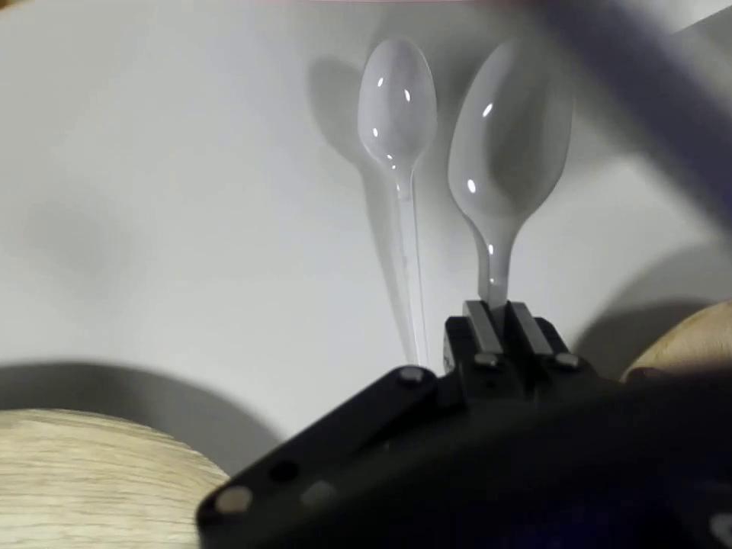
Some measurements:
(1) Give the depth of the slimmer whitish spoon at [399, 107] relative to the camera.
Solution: ~22.8 centimetres
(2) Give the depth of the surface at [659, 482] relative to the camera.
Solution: ~7.9 centimetres
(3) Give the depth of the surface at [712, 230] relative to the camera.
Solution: ~29.8 centimetres
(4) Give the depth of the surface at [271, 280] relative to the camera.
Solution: ~24.3 centimetres
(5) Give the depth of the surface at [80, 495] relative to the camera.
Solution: ~23.5 centimetres
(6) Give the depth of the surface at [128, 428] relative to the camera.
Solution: ~22.2 centimetres
